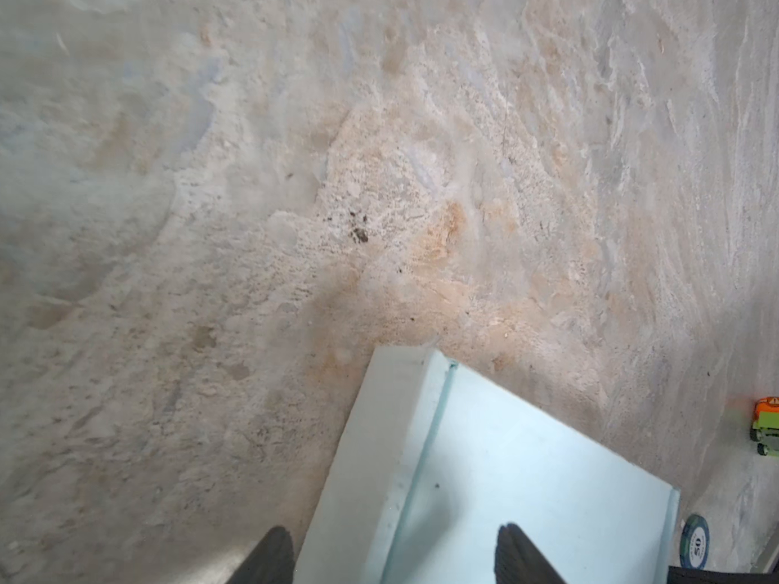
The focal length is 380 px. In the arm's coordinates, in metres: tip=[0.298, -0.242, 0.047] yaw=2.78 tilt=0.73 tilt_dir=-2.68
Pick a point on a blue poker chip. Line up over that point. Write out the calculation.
Blue poker chip: pixel (695, 533)
Spot straight below the gripper: (387, 544)
Gap right in the picture: about 0.281 m
Gap up in the picture: about -0.079 m (measured in the arm's xy plane; from this camera angle, the point appears above the landing spot)
Picture right, in the arm's axes = (cos(yaw), sin(yaw)) = (cos(2.78), sin(2.78)) = (-0.935, 0.354)
Picture up, in the arm's axes = (-sin(yaw), cos(yaw)) = (-0.354, -0.935)
Move = gap right * picture right + gap up * picture up = 0.281 * (-0.935, 0.354) + (-0.079) * (-0.354, -0.935) = (-0.235, 0.173) m
Goal = tip + move = (0.298, -0.242) + (-0.235, 0.173) = (0.063, -0.069) m
Length of the move = sqrt((-0.235)^2 + 0.173^2) = 0.292 m
Lined up to begin with (within 0.02 m)? 0.292 >= 0.02, so no
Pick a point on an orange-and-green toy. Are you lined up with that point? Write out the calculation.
Orange-and-green toy: pixel (778, 436)
Spot straight below the gripper: (387, 544)
Gap right in the picture: about 0.400 m
Gap up in the picture: about -0.025 m (measured in the arm's xy plane; from this camera angle, the point appears above the landing spot)
Picture right, in the arm's axes = (cos(yaw), sin(yaw)) = (cos(2.78), sin(2.78)) = (-0.935, 0.354)
Picture up, in the arm's axes = (-sin(yaw), cos(yaw)) = (-0.354, -0.935)
Move = gap right * picture right + gap up * picture up = 0.400 * (-0.935, 0.354) + (-0.025) * (-0.354, -0.935) = (-0.365, 0.165) m
Goal = tip + move = (0.298, -0.242) + (-0.365, 0.165) = (-0.067, -0.077) m
Length of the move = sqrt((-0.365)^2 + 0.165^2) = 0.401 m
Lined up (within 0.02 m)? 0.401 >= 0.02, so no
